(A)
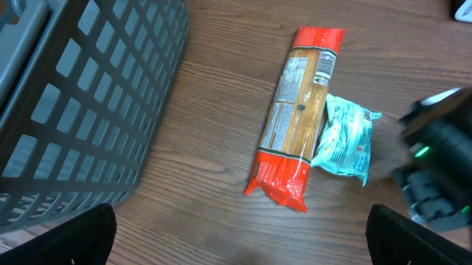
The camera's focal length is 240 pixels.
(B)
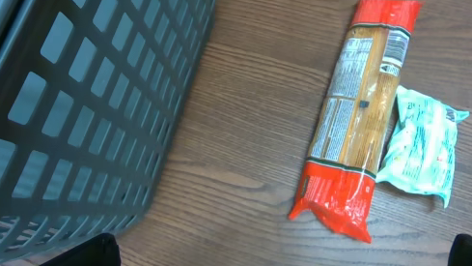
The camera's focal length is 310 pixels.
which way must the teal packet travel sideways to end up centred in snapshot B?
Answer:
left
